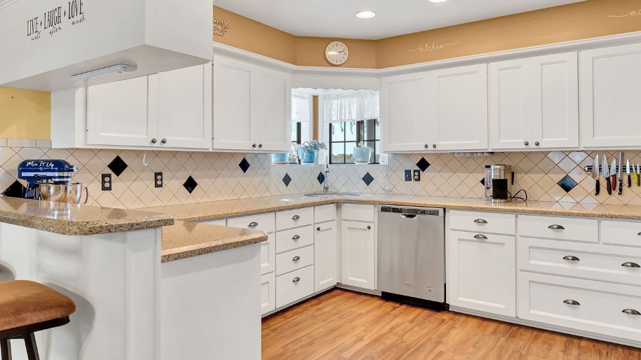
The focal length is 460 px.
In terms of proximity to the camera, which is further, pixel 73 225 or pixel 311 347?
pixel 311 347

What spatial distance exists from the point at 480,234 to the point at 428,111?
1.22 metres

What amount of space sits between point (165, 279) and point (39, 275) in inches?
25.3

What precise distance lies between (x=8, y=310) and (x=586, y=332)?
327 cm

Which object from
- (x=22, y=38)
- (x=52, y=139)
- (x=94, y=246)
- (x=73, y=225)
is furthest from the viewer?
(x=52, y=139)

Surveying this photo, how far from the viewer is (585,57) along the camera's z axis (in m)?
3.37

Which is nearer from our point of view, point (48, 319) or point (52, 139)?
point (48, 319)

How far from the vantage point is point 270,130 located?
391 cm

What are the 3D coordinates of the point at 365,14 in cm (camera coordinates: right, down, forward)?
(37, -135, 368)

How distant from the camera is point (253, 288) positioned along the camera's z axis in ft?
6.26

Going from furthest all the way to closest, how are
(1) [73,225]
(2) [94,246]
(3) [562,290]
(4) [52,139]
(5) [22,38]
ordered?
1. (3) [562,290]
2. (4) [52,139]
3. (5) [22,38]
4. (2) [94,246]
5. (1) [73,225]

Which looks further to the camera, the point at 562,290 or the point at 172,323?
the point at 562,290

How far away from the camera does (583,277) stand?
310cm

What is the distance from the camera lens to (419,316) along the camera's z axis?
11.6 feet

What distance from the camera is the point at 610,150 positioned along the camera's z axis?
3.54 metres

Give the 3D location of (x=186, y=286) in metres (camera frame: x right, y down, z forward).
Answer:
(-0.48, 0.38, 1.63)

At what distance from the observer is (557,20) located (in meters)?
3.53

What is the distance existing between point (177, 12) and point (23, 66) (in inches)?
40.5

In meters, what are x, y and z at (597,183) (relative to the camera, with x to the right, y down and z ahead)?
(2.13, 0.02, 3.56)

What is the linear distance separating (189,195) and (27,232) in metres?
1.66

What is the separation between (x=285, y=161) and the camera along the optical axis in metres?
4.53

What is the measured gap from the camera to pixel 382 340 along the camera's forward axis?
306cm

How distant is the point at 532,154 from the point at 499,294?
4.03 ft
